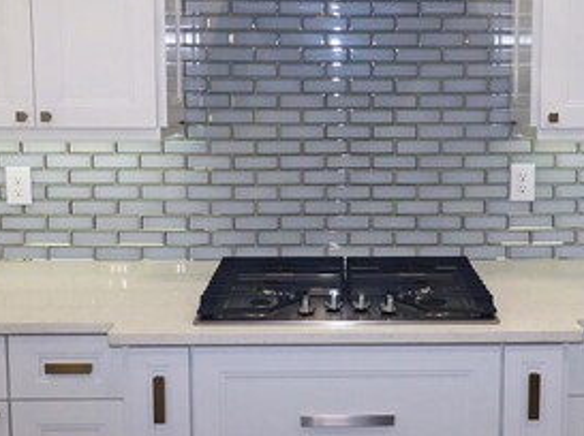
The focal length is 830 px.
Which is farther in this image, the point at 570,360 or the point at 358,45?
the point at 358,45

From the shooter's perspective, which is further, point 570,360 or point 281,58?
point 281,58

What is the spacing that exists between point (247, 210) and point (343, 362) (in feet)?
2.70

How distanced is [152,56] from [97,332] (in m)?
0.81

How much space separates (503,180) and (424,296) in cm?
63

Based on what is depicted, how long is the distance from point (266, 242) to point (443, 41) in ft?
3.03

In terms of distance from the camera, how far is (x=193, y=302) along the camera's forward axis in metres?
2.51

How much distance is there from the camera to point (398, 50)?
9.09ft

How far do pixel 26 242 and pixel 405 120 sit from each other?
137 cm

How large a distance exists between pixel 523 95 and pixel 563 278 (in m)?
0.61

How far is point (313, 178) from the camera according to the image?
9.44ft

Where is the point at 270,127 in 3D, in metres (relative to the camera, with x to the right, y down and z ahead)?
(-0.07, -0.31, 2.85)

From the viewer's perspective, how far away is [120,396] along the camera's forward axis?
2.40m

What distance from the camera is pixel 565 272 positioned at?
270 cm

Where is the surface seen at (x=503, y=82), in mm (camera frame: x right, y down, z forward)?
(725, -465, 2761)

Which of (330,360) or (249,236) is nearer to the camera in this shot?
(330,360)

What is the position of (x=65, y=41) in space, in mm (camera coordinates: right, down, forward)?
(-668, -529, 2528)

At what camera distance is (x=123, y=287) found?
2682mm

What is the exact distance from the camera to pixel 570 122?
8.06ft

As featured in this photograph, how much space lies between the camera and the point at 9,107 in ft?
8.47

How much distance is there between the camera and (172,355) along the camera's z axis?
2.29m
